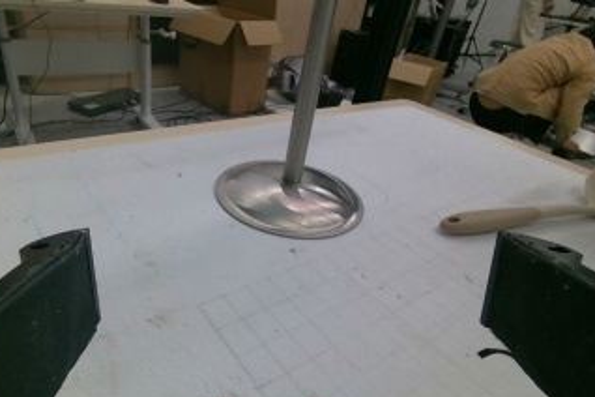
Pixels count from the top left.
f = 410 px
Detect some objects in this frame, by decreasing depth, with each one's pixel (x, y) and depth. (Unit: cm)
computer tower: [352, 45], 296.1 cm
cardboard box: [416, 77], 249.9 cm
cardboard box: [225, 51], 223.2 cm
metal stand: [292, 199], 39.8 cm

